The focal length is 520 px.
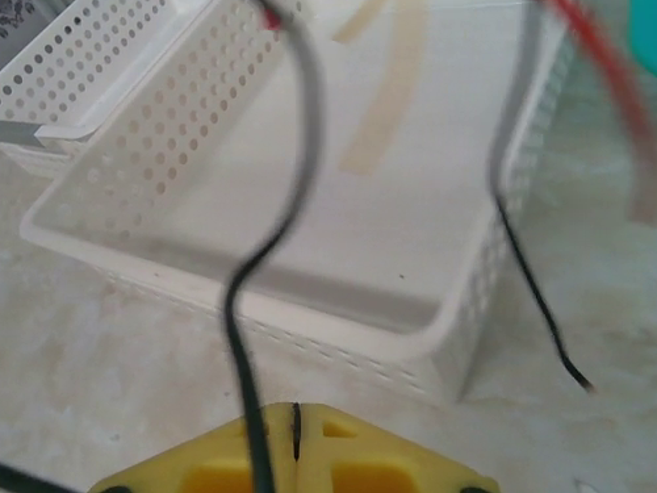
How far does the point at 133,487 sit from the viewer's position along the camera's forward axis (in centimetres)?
6.4

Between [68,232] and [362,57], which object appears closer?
[68,232]

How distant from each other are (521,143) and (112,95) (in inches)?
18.04

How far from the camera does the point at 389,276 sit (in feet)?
0.93

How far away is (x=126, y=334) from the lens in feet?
1.05

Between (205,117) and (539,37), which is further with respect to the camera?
(205,117)

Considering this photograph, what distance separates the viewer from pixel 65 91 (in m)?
0.50

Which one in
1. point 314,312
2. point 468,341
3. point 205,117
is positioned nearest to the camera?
point 314,312

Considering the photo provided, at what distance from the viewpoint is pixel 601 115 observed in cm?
30.6

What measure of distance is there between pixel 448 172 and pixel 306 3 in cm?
25.3

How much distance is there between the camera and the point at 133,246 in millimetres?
351

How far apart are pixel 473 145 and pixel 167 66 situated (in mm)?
213

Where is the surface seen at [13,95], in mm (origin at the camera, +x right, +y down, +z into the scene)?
(-294, -141, 459)

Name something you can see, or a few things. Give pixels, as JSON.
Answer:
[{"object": "black cable", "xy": [310, 138]}]

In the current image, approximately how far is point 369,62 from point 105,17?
12.15 inches

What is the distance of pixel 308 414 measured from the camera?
0.09 meters

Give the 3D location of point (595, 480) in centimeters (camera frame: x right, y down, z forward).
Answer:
(10.1, 8.8, 20.2)

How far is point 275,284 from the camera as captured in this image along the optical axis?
306 mm
